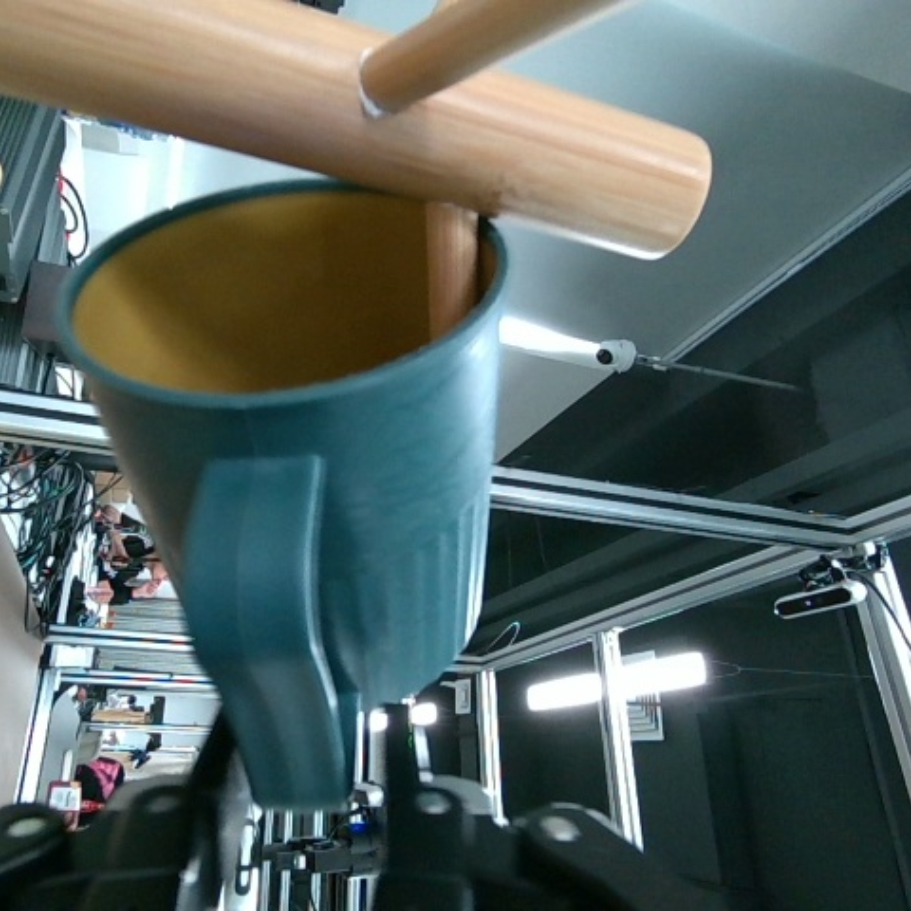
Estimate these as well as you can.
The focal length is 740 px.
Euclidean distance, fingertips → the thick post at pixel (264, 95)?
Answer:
The Euclidean distance from the gripper fingertips to the thick post at pixel (264, 95) is 13.0 centimeters.
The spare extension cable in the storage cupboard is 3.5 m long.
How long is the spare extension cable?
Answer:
The spare extension cable is 3.5 m long.
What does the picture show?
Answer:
A robot gripper is holding a cup by its handle next to a wooden rack with round pegs, inside a room with metal framing and bright lights.
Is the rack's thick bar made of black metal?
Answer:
No, it looks like light wood.
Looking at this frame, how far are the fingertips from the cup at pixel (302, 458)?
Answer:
The distance separating the cup at pixel (302, 458) from the fingertips is 8.5 centimeters.
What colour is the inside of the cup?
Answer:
Mustard yellow.
